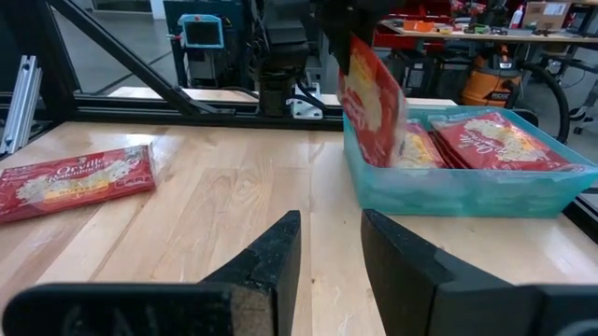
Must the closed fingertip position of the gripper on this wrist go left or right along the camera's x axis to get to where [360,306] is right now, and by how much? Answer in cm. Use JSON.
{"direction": "right", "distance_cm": 3.8}

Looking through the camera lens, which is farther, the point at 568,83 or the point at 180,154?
the point at 568,83

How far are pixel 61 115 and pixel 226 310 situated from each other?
0.620 metres

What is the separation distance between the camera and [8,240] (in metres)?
0.288

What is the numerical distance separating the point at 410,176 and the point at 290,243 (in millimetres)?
256

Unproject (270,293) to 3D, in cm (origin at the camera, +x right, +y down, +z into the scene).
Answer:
(-0.5, 2.2, 5.5)

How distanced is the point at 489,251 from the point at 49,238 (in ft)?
1.425

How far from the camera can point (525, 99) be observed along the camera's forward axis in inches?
116.07

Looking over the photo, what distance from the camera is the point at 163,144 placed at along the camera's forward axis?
0.455 metres

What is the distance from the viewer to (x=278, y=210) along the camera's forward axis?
341 millimetres

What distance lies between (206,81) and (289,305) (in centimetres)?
272.9

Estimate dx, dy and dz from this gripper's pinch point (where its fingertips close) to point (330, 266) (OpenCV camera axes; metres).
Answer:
(0.017, 0.071, 0.169)

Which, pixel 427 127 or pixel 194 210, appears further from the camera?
pixel 427 127

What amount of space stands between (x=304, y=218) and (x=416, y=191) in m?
0.123

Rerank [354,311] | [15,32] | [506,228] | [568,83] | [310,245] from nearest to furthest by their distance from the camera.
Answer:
[354,311] < [310,245] < [506,228] < [15,32] < [568,83]

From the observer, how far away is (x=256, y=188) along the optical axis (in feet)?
1.229

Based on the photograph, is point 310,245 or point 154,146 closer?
point 310,245

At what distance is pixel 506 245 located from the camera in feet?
1.011

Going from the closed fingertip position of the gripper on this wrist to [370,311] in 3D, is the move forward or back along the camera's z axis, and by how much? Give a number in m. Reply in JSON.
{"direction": "forward", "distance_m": 0.133}

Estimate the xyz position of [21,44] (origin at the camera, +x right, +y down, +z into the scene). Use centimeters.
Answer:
(-40.9, -18.4, 43.9)

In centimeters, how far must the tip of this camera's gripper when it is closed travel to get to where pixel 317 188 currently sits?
27.1

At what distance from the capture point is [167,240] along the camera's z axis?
296 millimetres

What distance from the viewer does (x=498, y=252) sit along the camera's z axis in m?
0.299

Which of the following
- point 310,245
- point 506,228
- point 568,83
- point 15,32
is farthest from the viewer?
point 568,83

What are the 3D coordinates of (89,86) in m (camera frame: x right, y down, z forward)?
(-2.022, -0.800, 2.860)

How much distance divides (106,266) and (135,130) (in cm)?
28.9

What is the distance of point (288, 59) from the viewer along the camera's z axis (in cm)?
45.5
